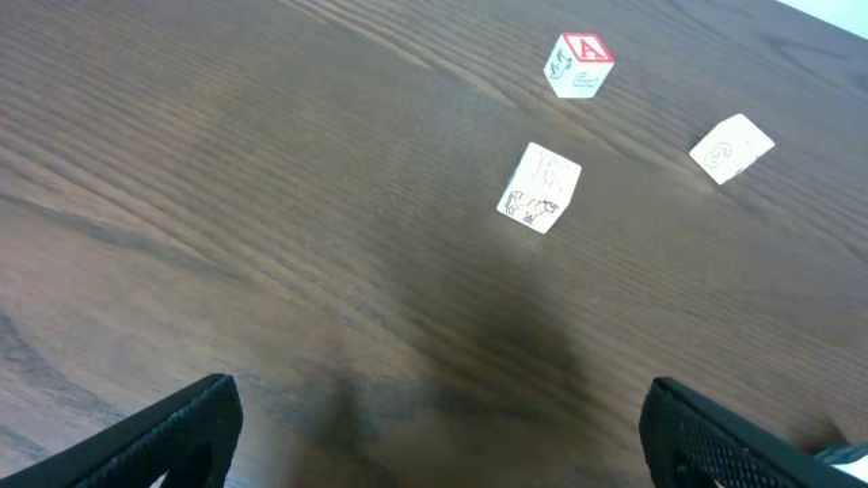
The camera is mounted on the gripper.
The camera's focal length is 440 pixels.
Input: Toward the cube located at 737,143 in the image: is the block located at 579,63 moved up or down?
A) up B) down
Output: B)
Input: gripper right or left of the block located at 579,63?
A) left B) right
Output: A)
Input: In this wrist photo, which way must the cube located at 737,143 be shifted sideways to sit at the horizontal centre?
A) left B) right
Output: A)
